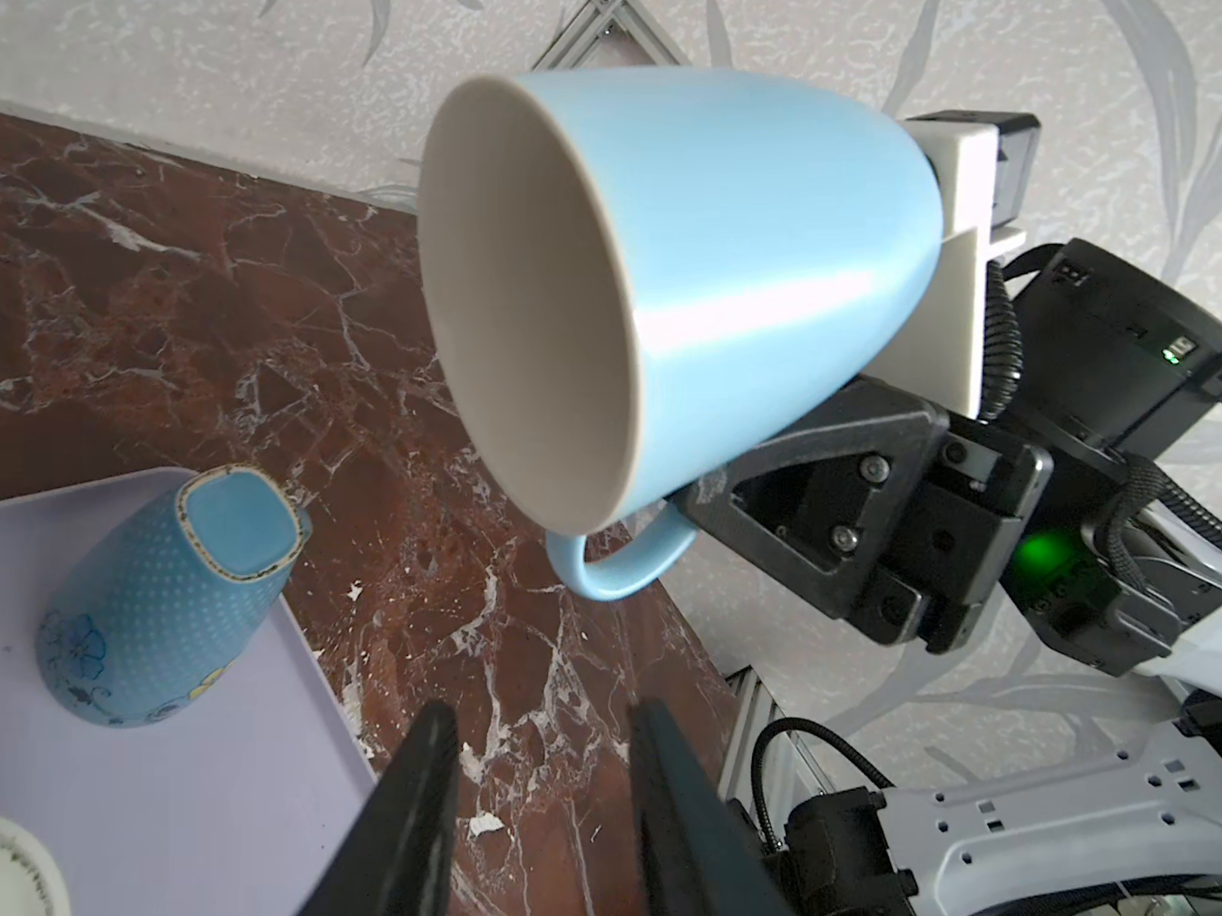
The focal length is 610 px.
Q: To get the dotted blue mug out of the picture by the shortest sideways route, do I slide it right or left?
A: left
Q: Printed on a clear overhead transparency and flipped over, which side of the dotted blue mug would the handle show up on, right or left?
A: left
